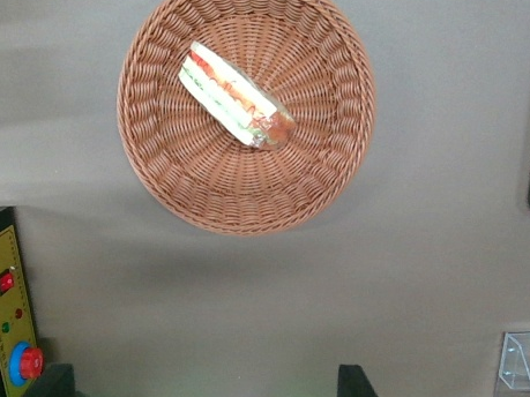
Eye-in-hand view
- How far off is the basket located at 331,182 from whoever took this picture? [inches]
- 21.3 inches.
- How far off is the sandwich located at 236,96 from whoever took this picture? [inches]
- 18.0 inches.
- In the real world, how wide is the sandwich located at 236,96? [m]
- 0.052 meters.
